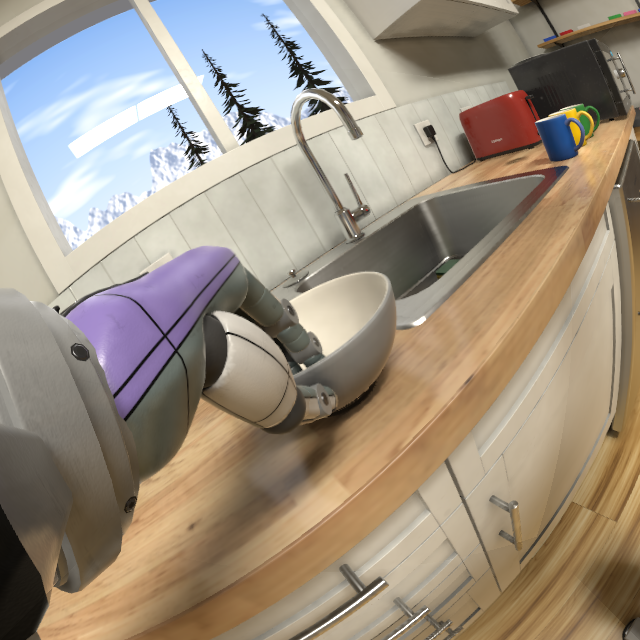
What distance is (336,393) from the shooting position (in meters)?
0.191

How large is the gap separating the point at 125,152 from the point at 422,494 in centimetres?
261.1

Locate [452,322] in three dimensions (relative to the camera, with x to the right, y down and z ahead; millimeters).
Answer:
(115, 2, 262)

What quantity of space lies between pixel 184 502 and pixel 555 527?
1.025 meters

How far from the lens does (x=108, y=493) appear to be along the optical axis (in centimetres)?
3.8

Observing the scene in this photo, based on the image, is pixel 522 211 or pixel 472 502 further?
pixel 522 211

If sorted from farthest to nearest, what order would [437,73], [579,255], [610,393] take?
[437,73] → [610,393] → [579,255]

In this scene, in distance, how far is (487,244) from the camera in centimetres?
34.9

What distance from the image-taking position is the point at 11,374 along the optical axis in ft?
0.094

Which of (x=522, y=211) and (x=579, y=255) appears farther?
(x=522, y=211)

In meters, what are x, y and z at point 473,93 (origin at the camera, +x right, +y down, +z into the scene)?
(0.665, -0.981, 1.034)

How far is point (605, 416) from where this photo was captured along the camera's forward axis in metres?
0.612

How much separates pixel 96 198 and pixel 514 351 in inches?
99.83

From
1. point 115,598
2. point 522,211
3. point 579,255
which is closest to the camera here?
point 115,598

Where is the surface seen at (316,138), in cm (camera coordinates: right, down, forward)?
(-0.9, -49.1, 77.2)

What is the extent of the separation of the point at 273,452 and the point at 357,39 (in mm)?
1201

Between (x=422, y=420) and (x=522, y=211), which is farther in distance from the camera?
(x=522, y=211)

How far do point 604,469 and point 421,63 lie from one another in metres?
1.575

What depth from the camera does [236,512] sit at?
19.4cm

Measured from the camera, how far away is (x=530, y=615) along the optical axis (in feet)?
1.483

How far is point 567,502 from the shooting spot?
0.550 m

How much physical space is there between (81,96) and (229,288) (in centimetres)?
291.3

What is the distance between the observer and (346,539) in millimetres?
166
